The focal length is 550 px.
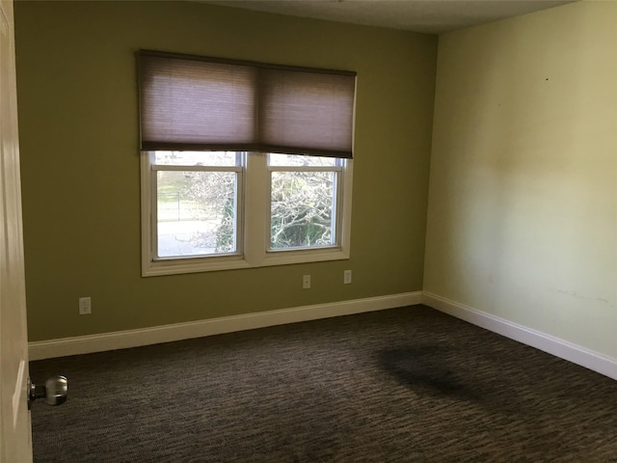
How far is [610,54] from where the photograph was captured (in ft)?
11.6

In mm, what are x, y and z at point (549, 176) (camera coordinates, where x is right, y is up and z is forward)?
(1745, 401, 3979)

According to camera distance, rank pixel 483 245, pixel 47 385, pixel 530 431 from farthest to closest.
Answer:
pixel 483 245 → pixel 530 431 → pixel 47 385

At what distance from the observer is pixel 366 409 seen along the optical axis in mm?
3123

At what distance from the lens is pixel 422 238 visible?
5148 millimetres

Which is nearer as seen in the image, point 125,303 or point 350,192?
point 125,303

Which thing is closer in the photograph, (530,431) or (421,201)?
(530,431)

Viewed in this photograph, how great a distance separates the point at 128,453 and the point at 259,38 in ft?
9.68

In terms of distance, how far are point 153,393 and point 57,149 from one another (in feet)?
5.52

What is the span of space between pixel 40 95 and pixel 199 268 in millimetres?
1582

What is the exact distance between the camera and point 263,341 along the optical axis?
4.12m

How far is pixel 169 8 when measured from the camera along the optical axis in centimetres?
378

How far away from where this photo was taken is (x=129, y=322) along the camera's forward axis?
3.96 metres

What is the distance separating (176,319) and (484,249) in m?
2.54

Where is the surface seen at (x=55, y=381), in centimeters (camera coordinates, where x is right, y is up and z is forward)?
(-53, -31, 114)

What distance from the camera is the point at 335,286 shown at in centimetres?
478

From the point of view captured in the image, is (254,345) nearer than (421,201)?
Yes

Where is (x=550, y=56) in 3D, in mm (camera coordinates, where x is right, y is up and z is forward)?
(1725, 1245, 3916)

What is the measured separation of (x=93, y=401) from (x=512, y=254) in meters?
3.16

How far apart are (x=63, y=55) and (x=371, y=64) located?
237 cm

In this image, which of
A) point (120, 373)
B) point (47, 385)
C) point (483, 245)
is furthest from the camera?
point (483, 245)

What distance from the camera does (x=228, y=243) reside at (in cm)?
433

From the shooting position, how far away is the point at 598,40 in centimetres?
361
